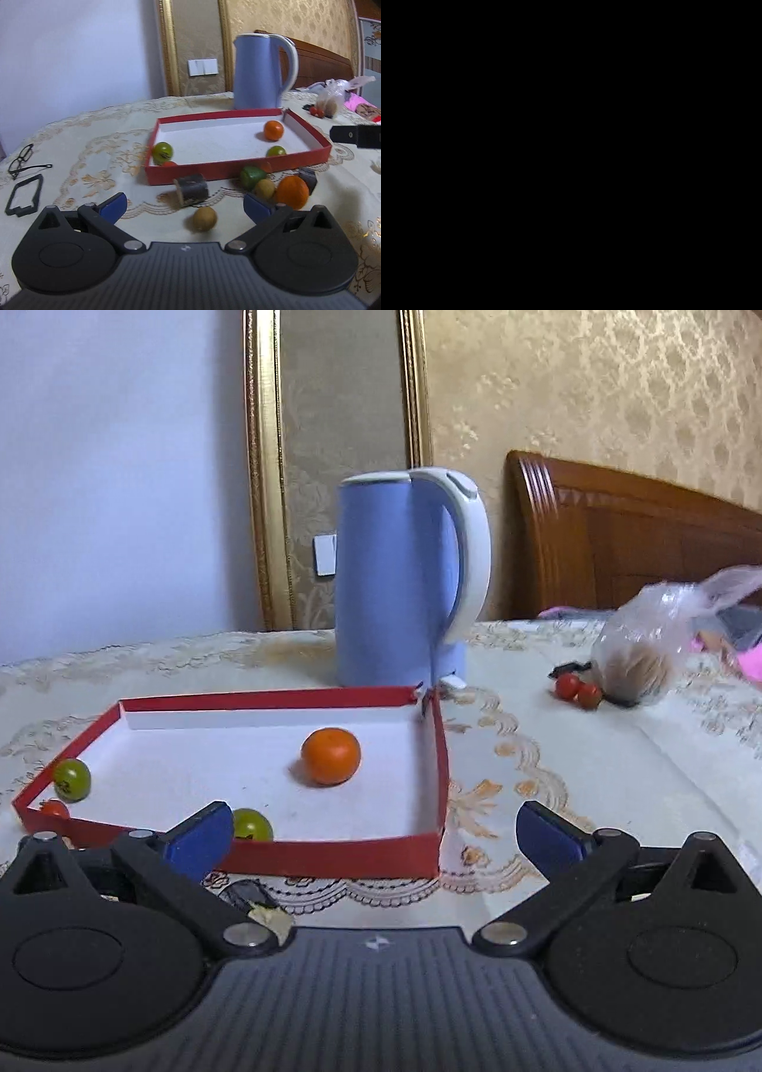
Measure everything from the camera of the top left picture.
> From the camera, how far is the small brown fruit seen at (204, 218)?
6.7 in
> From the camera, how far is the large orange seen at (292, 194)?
6.5 in
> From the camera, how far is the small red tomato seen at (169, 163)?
9.9 in
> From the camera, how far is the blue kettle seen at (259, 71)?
16.0 in
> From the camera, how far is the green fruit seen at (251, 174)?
8.3 in
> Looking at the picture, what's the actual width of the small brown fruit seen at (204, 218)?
1.1 in
